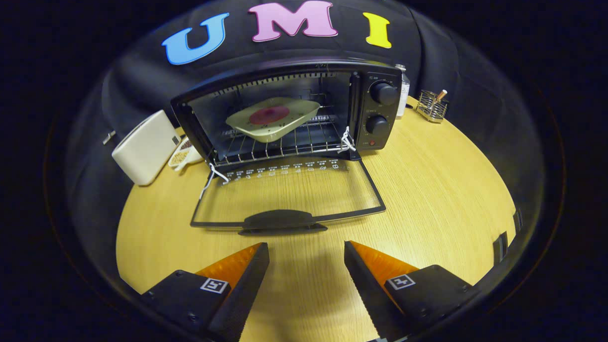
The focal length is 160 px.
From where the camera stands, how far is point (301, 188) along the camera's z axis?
26.6 cm

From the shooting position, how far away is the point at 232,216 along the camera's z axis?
23.7cm

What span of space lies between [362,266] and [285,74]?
22.2 centimetres

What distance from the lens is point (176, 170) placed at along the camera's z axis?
0.308m

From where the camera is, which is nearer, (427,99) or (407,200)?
(407,200)

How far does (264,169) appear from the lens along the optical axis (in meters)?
0.305

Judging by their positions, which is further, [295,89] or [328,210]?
[295,89]

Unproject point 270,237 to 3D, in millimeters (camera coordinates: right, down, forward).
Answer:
(-48, 107, 211)

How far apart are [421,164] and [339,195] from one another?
0.651 feet

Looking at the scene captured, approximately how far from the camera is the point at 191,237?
211 millimetres

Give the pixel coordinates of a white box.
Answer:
(144,147)

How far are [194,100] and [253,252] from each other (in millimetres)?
222

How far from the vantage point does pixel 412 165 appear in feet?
0.900

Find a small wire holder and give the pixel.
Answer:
[432, 107]

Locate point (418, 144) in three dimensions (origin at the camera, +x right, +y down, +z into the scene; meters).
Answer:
(0.273, -0.079, 0.318)

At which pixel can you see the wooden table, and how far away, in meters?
(427, 194), 0.224 meters

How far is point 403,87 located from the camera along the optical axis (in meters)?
0.322

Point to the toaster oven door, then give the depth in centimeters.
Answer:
(288,194), 26.0 centimeters

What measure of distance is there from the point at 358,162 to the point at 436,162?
19.2cm

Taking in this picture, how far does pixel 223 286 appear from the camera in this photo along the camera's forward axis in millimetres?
56

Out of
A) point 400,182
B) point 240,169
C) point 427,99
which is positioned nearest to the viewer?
point 400,182

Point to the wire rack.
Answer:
[279, 144]

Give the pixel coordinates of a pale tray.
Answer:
[274, 119]
